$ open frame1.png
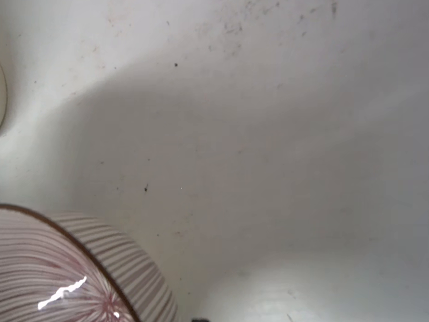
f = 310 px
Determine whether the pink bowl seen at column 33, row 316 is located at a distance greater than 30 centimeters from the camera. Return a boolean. false
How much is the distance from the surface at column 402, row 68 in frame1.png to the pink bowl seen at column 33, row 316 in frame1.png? 16.1 centimeters
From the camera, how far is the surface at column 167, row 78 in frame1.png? 12.6 centimeters
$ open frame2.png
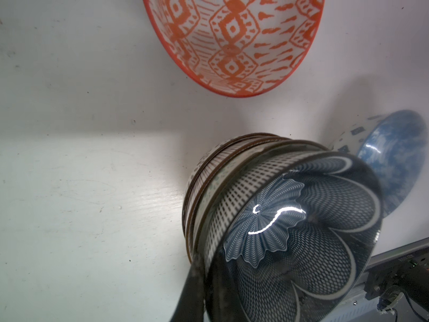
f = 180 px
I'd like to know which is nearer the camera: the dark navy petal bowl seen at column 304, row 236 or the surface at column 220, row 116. the dark navy petal bowl seen at column 304, row 236
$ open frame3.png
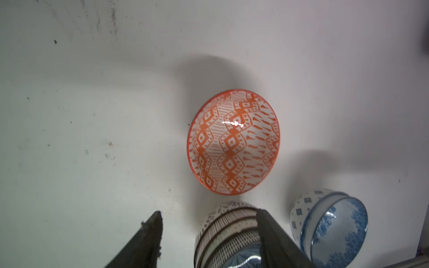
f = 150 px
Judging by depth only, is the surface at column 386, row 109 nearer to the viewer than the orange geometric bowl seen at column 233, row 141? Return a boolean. false
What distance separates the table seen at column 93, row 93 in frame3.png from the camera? 17.8 centimeters
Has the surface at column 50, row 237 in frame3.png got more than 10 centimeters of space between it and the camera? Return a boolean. true
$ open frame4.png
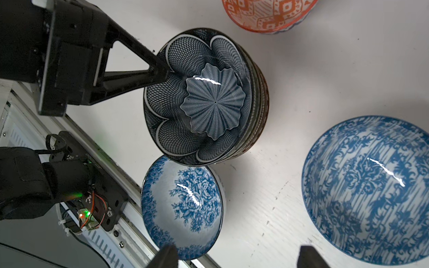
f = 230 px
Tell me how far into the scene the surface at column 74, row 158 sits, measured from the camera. 43.1 centimeters
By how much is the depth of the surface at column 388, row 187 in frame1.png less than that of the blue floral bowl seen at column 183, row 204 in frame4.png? 21.6 centimeters
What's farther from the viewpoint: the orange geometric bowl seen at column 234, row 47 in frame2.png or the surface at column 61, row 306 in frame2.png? the surface at column 61, row 306 in frame2.png
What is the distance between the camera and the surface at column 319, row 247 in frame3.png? 26.7 centimeters
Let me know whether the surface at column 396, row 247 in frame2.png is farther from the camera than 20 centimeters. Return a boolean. true
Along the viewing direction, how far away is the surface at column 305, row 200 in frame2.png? 14.1 centimeters
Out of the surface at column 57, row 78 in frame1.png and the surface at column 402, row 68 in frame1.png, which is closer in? the surface at column 402, row 68 in frame1.png
